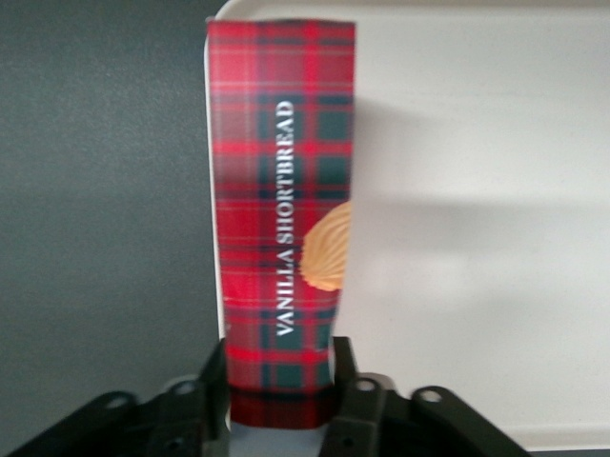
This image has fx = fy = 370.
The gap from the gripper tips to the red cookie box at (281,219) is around 0.081 metres.
